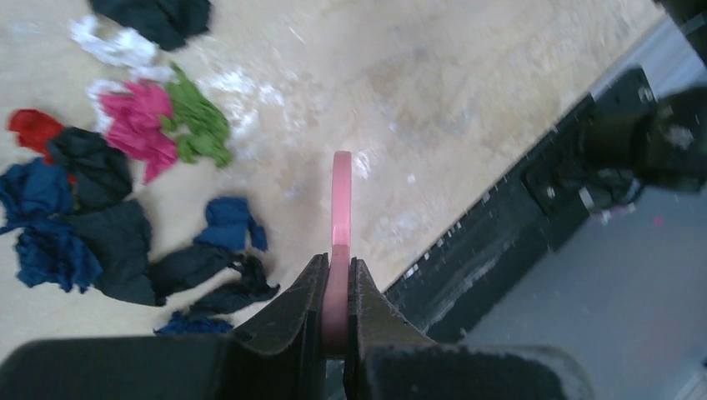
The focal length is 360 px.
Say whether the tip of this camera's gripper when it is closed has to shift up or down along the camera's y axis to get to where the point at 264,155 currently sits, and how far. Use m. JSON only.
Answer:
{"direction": "up", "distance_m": 0.065}

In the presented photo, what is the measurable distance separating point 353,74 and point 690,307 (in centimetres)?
61.0

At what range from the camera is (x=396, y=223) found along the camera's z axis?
35.7 centimetres

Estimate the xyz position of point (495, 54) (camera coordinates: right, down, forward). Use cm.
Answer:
(13.8, -15.0, 35.9)

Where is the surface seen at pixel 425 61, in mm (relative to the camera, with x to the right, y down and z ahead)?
(62, -133, 336)

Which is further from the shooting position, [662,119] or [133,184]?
[662,119]

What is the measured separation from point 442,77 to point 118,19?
0.265m

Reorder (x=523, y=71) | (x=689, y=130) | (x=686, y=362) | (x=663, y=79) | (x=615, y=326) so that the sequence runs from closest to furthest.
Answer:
(x=689, y=130)
(x=523, y=71)
(x=663, y=79)
(x=615, y=326)
(x=686, y=362)

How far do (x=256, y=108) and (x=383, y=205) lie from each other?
145 mm

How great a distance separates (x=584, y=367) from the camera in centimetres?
47.8

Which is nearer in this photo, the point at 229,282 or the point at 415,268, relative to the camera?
the point at 229,282

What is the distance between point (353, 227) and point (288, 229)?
0.062 m

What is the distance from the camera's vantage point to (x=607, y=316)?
18.74 inches

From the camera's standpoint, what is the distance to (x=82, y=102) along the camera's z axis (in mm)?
256

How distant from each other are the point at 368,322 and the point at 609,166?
0.400 metres

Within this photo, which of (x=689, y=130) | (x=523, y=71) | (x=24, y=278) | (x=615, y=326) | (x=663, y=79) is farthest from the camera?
(x=615, y=326)

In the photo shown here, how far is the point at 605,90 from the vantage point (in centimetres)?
40.9

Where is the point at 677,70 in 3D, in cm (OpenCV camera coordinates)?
(39.4, -16.4, 43.9)

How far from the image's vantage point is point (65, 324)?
277 millimetres

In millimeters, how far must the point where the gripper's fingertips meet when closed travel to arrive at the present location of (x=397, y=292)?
234

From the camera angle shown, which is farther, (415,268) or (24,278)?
(415,268)

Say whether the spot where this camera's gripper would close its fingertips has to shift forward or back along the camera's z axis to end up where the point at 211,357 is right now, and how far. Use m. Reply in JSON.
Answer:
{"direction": "back", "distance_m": 0.116}

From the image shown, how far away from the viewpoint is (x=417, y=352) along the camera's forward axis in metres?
0.033

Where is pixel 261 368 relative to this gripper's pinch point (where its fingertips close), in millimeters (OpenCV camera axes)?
(-4, -4, -104)

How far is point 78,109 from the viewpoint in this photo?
25.6cm

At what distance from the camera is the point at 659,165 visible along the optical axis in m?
0.305

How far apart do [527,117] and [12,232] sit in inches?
18.29
